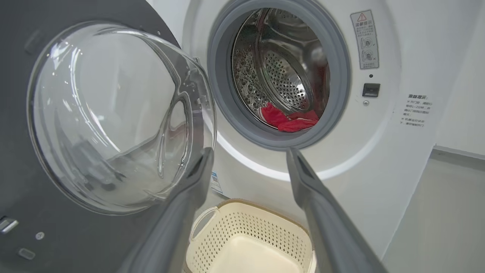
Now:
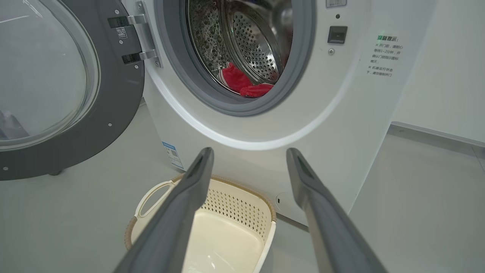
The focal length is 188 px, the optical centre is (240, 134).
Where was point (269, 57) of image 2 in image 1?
[299, 87]
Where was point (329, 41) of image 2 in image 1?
[363, 95]
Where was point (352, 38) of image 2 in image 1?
[385, 94]
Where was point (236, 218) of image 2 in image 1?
[275, 244]
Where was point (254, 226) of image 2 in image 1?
[293, 253]
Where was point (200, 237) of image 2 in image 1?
[241, 261]
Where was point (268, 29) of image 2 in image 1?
[298, 64]
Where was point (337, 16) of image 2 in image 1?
[370, 75]
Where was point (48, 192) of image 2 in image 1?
hidden
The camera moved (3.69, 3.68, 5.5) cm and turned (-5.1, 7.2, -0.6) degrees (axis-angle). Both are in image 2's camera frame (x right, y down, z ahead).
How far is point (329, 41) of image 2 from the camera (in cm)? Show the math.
Same point in image 1: (363, 95)
Lens distortion: small
Without the rotation = (363, 95) rotated by (5.1, -7.2, 0.6) degrees = (334, 82)
Disparity in y = 82 − 41 = 41 px
Pixels from centre = 82 − 134 = -52 px
Depth = (focal length × move down − pixels from centre × move ahead) / disparity = (188 × 3.68 − (-52) × 5.5) / 41 = (691.84 − (-286)) / 41 = 977.84 / 41 = 23.8 cm
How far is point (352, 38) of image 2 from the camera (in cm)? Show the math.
Same point in image 1: (385, 94)
Lens distortion: small
Without the rotation = (385, 94) rotated by (5.1, -7.2, 0.6) degrees = (354, 82)
Disparity in y = 82 − 38 = 44 px
Pixels from centre = 82 − 134 = -52 px
Depth = (focal length × move down − pixels from centre × move ahead) / disparity = (188 × 3.68 − (-52) × 5.5) / 44 = (691.84 − (-286)) / 44 = 977.84 / 44 = 22.2 cm
